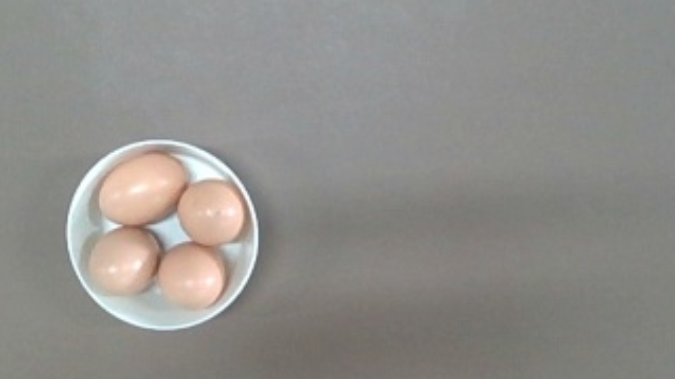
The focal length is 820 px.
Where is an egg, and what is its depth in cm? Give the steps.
Pixel: (140, 193)
Edges: (100, 211), (184, 169)
Size in the image = sqrt((184 - 100)**2 + (211 - 169)**2) = 94 px
True size ~ 5.8 cm
Depth = focal length * true size / size in the image = 820 * 5.8 / 94 = 50.6 cm
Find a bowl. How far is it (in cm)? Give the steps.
Pixel: (144, 310)
Edges: (68, 235), (257, 235)
Size in the image = 257 - 68 = 189 px
True size ~ 11.9 cm
Depth = focal length * true size / size in the image = 820 * 11.9 / 189 = 51.6 cm
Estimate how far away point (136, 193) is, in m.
0.510
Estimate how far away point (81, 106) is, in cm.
54.4
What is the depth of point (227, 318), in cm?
56.0
